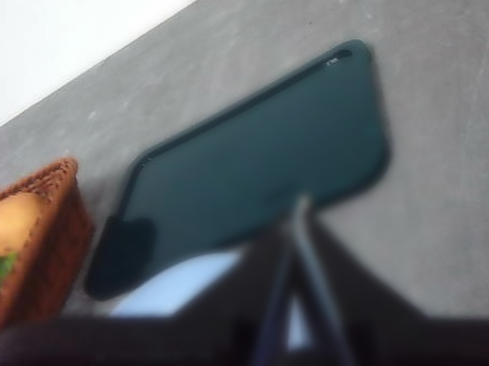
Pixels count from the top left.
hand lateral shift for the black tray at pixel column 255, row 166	Left 31 millimeters.
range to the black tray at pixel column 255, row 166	374 millimeters.
